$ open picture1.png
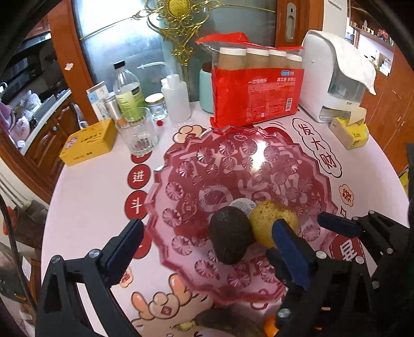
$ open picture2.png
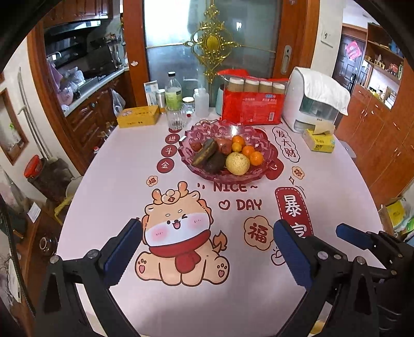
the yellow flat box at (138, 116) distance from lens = 60.4 centimeters
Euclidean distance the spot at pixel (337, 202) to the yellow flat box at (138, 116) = 83.4 centimeters
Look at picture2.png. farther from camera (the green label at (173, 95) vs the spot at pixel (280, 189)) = The green label at (173, 95)
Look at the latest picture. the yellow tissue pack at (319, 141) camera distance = 52.6 centimeters
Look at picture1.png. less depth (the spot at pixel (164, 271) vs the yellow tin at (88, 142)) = The spot at pixel (164, 271)
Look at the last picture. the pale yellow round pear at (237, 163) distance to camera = 41.2 centimeters
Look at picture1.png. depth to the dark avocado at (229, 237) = 18.1 centimeters
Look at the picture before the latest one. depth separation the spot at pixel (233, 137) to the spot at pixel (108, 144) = 7.5 centimeters
